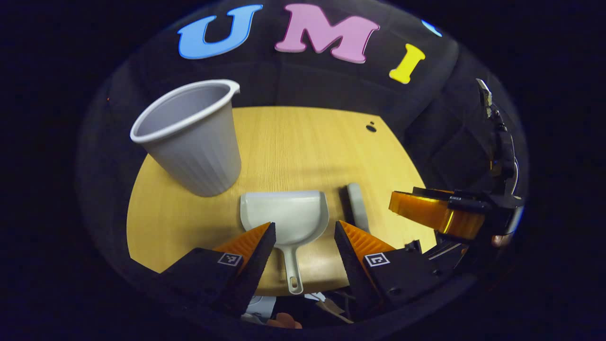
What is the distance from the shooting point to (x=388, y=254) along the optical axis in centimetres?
7.1

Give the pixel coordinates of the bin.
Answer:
(194, 137)

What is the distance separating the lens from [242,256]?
2.96 inches

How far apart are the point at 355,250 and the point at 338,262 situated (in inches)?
7.42

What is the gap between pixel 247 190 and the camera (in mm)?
292

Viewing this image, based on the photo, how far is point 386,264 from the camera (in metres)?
0.061

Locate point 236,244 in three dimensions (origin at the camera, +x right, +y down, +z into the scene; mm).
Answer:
(-51, 62, 96)

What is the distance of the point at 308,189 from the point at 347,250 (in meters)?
0.221

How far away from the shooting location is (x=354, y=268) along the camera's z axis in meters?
0.078

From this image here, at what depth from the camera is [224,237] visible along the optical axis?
0.752ft

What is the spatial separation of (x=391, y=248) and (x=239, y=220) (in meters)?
0.253

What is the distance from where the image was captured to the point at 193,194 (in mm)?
263

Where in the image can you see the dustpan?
[289,218]

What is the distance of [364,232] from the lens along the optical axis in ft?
0.374

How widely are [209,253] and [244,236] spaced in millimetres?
41

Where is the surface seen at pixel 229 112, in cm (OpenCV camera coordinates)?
(-9.9, -9.2, 17.3)

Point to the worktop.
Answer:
(293, 142)
